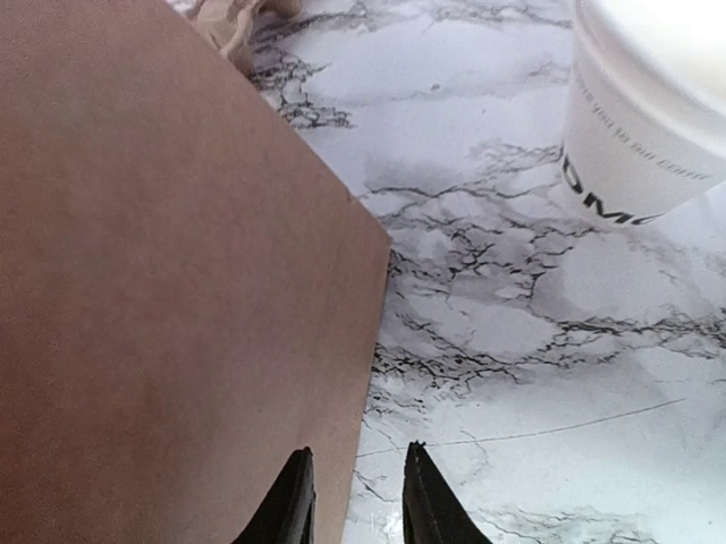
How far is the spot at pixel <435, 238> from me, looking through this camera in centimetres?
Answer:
19.7cm
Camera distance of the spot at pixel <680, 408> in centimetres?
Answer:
14.0cm
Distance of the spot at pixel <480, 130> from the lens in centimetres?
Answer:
20.1cm
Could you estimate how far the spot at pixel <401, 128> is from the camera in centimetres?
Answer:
21.6cm
